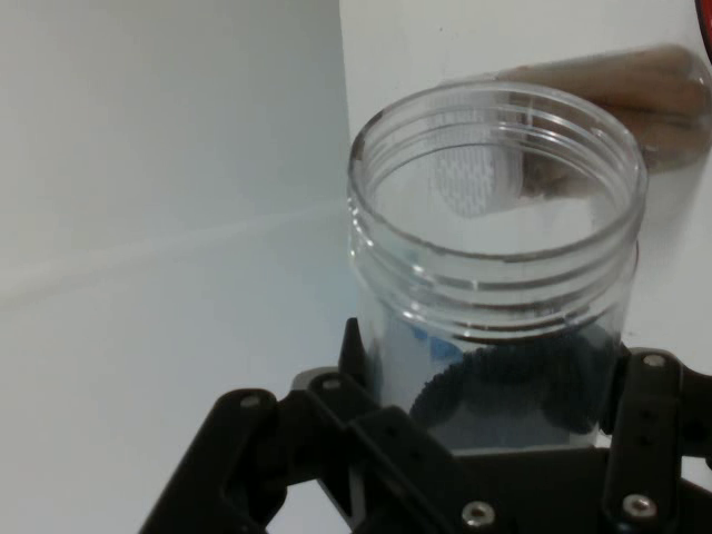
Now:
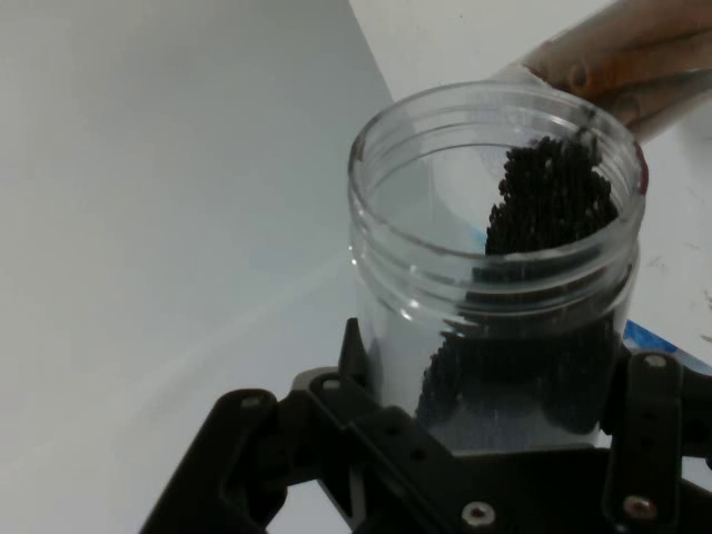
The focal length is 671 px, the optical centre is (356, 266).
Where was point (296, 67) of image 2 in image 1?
[264, 18]
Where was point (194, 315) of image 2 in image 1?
[66, 224]
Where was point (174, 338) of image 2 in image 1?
[36, 240]
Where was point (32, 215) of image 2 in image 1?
out of view
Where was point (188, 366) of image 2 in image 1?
[41, 274]
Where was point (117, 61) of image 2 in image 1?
out of view
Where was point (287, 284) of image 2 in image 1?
[176, 228]
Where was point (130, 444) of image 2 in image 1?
out of view
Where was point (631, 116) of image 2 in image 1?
hidden
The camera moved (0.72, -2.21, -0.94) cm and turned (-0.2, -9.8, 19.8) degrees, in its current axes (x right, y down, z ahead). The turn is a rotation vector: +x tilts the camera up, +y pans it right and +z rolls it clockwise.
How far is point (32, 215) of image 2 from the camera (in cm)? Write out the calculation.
In image 1: out of view, so can't triangulate
Estimated depth ≈ 74.8 cm
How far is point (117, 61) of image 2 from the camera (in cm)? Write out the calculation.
In image 1: out of view, so can't triangulate
Estimated depth ≈ 71.5 cm
